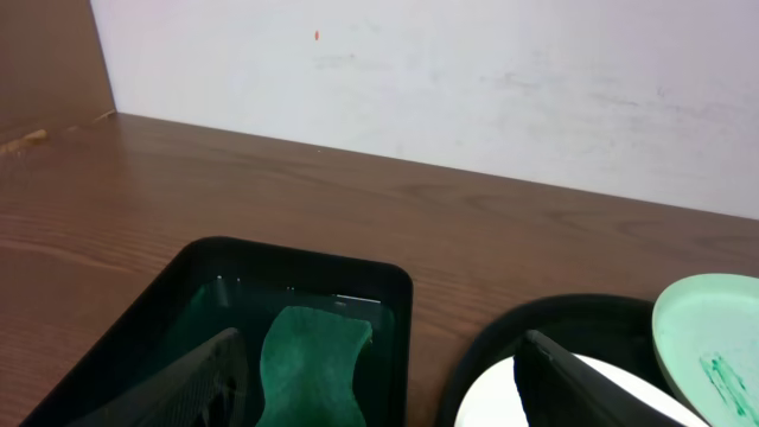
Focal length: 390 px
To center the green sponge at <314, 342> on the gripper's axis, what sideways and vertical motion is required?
left: 45 mm and down: 119 mm
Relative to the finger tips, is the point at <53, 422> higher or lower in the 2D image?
lower
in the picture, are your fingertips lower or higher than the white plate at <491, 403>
higher
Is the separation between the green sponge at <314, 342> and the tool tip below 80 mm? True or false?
false
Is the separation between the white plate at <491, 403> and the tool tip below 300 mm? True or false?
true
